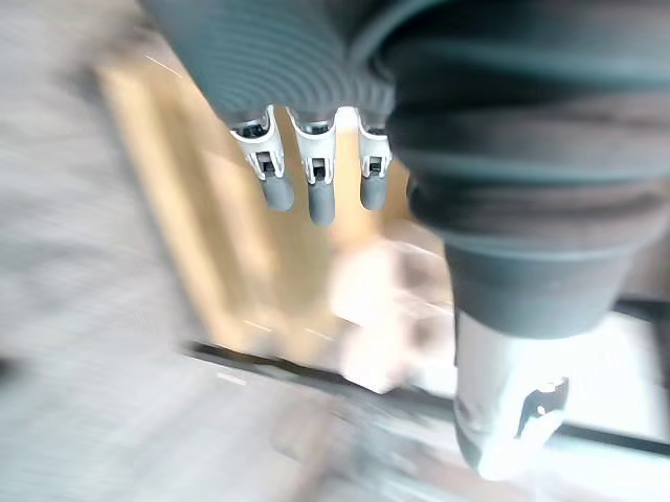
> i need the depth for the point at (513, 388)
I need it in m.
0.091
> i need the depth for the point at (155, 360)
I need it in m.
0.589
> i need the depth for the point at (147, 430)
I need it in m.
0.575
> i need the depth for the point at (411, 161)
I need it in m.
0.062
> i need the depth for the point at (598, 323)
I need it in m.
0.077
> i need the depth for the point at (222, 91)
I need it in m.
0.073
